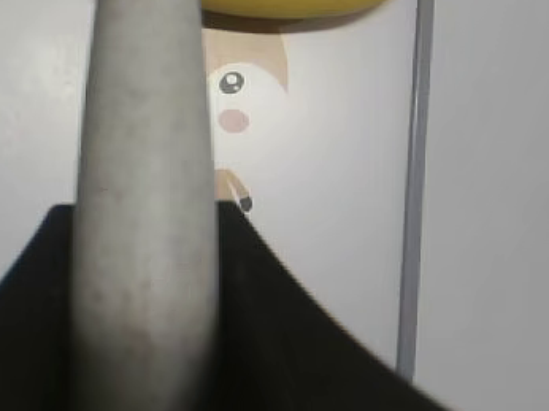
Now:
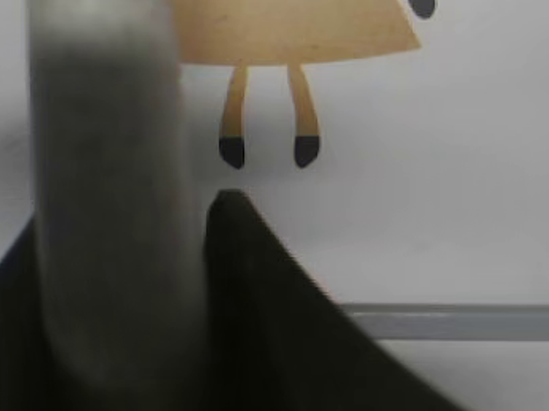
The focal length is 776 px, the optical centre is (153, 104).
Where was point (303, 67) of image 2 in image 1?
hidden
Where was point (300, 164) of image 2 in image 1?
hidden
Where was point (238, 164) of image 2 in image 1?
hidden
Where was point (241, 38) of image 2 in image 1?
hidden
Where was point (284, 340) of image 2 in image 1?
on the gripper
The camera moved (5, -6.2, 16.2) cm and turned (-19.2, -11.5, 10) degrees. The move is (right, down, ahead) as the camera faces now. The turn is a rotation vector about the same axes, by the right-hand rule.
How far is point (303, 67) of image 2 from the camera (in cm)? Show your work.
Match in image 1: hidden, so can't triangulate
Depth by eye ≈ 16.7 cm
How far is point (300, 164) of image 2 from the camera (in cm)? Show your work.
Match in image 1: hidden, so can't triangulate
Depth by eye ≈ 17.2 cm
